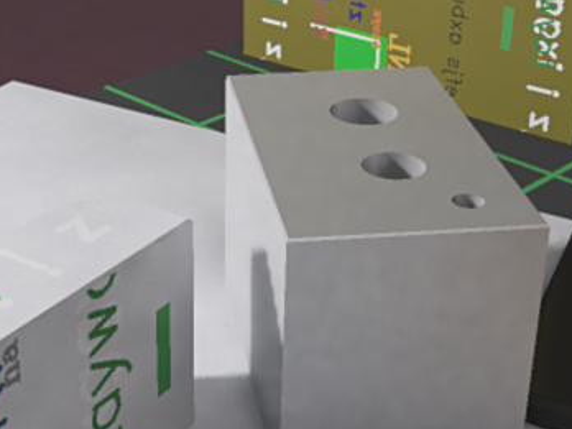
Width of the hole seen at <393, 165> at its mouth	0.6 inches
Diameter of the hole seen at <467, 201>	0.3 inches
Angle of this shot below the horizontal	28 degrees
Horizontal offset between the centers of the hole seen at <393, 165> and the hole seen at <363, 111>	1.2 inches
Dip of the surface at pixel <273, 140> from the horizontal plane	0 degrees
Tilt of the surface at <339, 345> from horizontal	90 degrees
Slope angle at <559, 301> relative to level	0 degrees
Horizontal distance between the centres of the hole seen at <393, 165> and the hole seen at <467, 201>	0.8 inches
